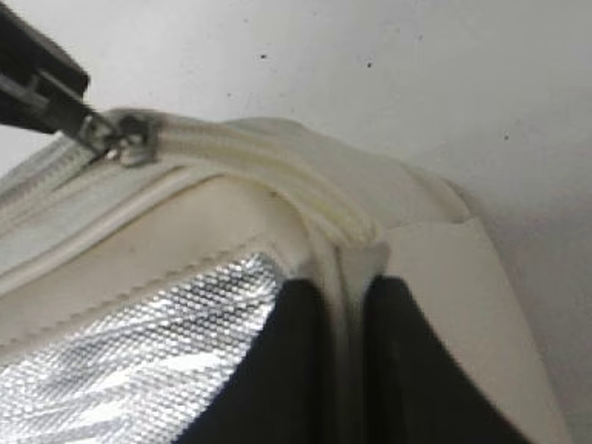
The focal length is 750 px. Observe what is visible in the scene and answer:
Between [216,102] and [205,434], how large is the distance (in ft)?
0.611

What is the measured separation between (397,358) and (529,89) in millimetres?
144

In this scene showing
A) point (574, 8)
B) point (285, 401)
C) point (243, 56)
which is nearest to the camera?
point (285, 401)

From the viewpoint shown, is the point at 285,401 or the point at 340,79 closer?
the point at 285,401

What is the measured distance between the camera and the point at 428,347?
9.5 centimetres

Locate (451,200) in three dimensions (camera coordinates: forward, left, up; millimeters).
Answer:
(221, -46, 6)

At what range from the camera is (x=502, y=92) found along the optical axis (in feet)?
0.710

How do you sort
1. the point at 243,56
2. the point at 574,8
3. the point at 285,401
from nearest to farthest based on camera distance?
the point at 285,401, the point at 574,8, the point at 243,56

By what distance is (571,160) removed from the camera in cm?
20.9

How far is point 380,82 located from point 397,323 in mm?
142

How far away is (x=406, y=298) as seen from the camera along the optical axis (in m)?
0.110

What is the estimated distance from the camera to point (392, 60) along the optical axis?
0.229m

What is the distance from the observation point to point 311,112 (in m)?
0.241

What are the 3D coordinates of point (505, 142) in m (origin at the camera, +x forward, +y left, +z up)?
(0.217, -0.061, 0.023)

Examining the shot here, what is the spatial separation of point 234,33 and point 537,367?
14.2 centimetres

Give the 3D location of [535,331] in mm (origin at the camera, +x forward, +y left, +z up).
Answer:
(216, -69, -32)

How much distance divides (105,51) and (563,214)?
16.6 centimetres

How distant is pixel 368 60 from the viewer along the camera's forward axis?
0.232 m

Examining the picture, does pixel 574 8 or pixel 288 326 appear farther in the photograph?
pixel 574 8

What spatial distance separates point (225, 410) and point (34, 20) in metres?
0.238

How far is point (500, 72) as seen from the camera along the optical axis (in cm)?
21.6

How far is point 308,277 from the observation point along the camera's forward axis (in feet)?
0.384

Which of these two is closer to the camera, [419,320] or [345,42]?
[419,320]
